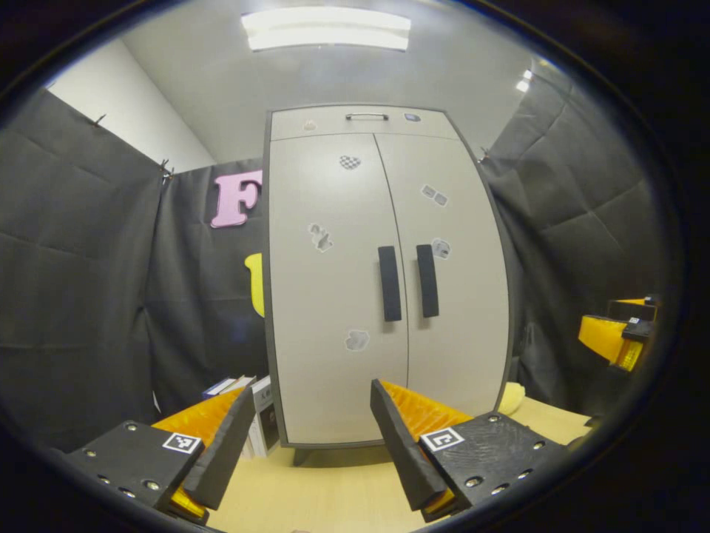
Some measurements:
Point (257, 109) is how far from the camera? A rough figure will do. Reply in plain English.
Roughly 2.02 meters from the viewpoint.
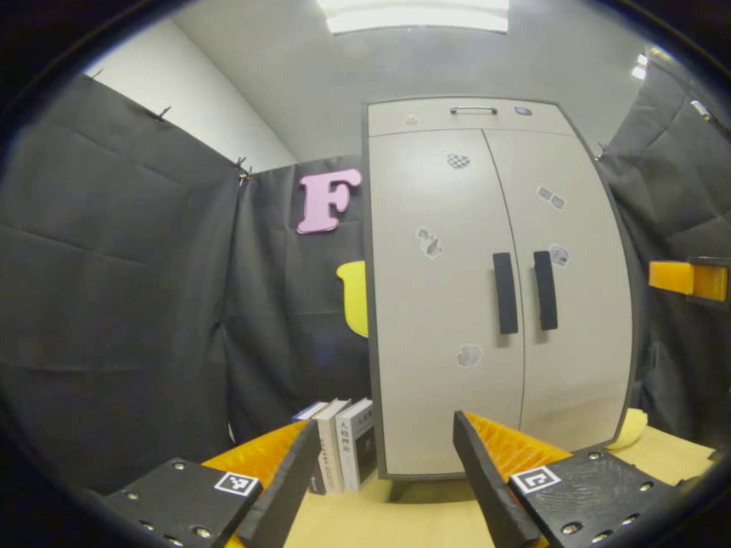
Point (576, 241) is how far from the camera? A rough figure will do. Reply in plain English.
Roughly 0.39 meters from the viewpoint.
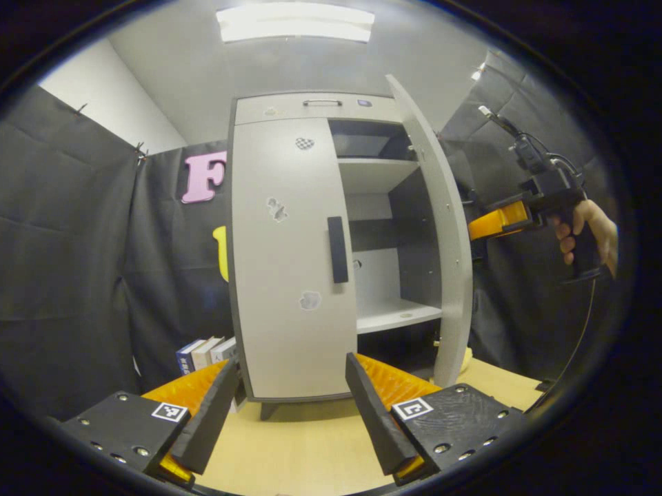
Point (181, 128) is how far from the camera? A rough figure will do. Reply in plain English.
Roughly 2.25 meters from the viewpoint.
